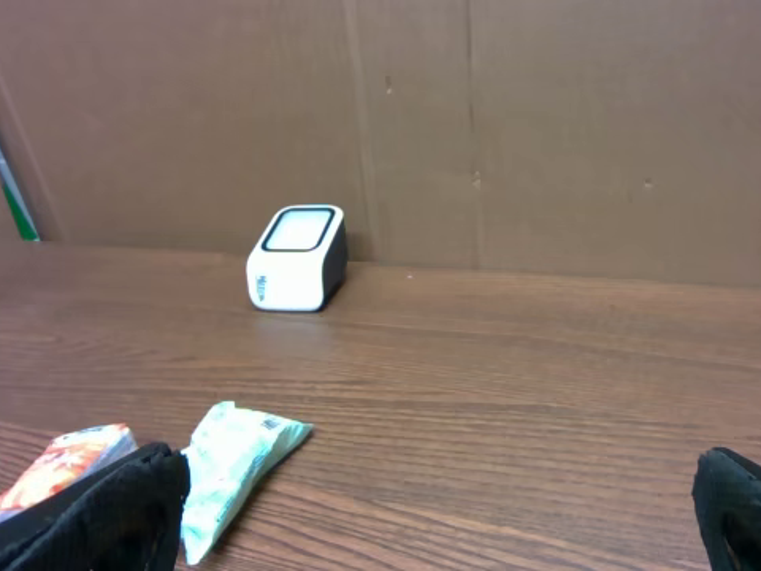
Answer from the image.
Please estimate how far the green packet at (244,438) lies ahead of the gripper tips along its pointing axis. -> ~199 mm
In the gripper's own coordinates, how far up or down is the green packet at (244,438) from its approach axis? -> Down by 169 mm
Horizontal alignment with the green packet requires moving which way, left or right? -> Left
